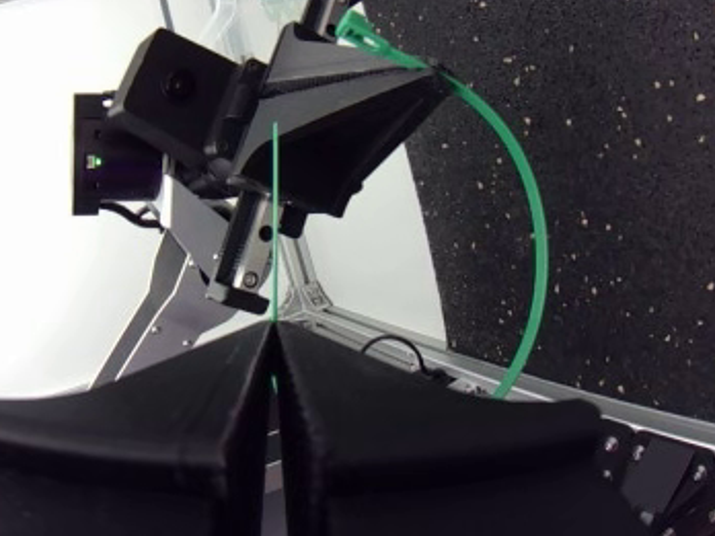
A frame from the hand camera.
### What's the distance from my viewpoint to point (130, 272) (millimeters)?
707 mm, roughly.

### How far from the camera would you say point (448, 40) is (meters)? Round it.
0.37 m from the camera.

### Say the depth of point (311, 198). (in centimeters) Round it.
Looks like 18 cm.

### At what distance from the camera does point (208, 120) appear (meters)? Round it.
Maybe 0.19 m.

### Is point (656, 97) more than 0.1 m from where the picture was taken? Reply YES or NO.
YES

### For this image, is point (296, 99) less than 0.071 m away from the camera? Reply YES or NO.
NO

